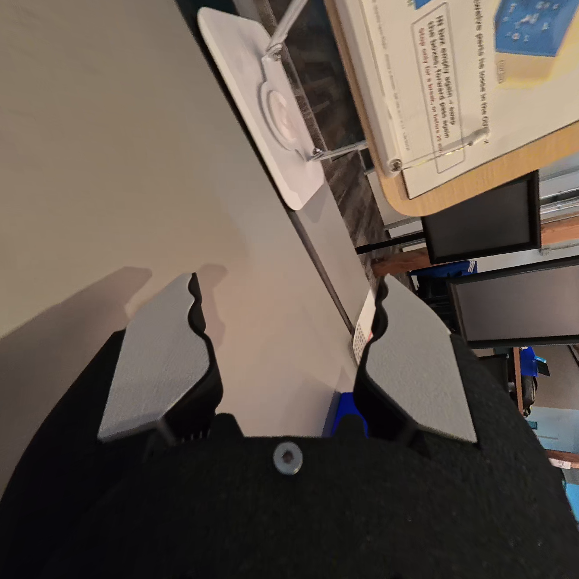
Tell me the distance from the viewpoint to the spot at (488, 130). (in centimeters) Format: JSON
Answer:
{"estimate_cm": 23.5}
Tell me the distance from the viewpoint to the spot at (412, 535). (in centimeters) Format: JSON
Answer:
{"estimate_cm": 4.0}
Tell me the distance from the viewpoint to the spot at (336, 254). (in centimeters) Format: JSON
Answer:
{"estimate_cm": 44.2}
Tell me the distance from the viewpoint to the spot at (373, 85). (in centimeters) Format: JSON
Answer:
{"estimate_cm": 20.7}
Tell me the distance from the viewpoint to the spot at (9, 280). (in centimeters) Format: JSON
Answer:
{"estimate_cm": 11.8}
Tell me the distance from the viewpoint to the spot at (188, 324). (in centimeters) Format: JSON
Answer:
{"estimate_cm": 8.6}
